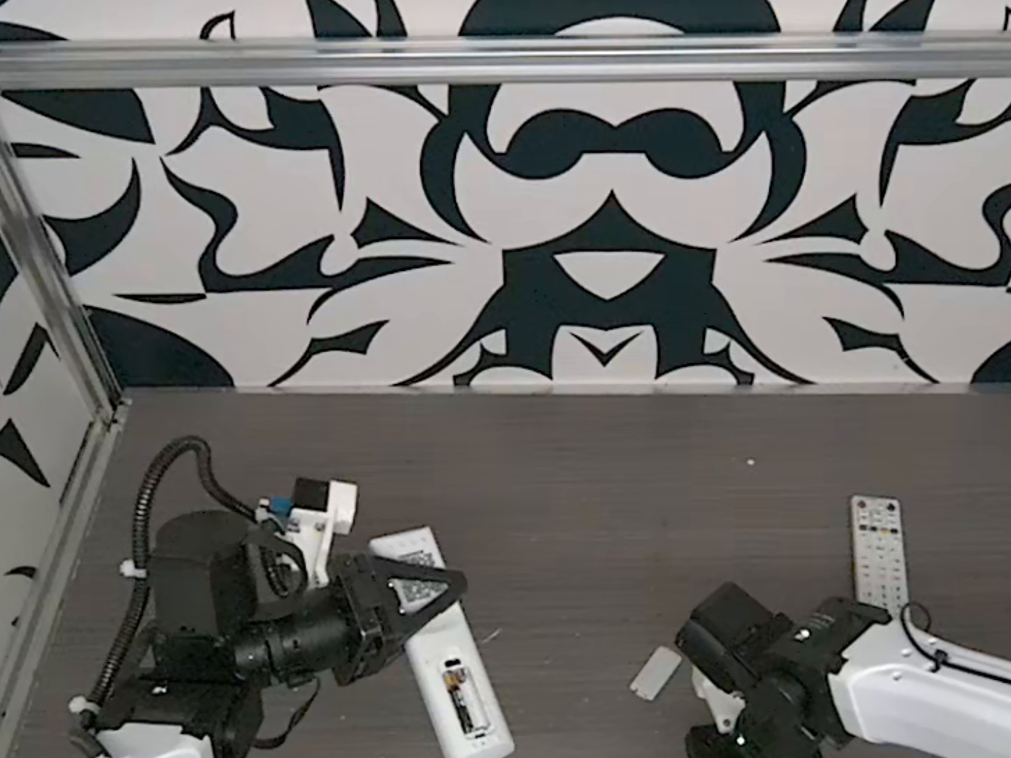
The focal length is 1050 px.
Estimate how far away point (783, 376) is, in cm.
128.0
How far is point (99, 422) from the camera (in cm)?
127.5
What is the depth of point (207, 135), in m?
1.022
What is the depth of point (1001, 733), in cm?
54.4
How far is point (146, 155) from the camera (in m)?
1.036
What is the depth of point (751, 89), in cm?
99.9
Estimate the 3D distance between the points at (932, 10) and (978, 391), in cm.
47.7
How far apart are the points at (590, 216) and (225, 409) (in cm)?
50.0
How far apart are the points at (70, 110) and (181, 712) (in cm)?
69.8
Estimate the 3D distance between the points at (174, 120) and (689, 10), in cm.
49.9
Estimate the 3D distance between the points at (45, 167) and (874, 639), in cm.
90.9
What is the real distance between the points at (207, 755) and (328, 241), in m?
0.666
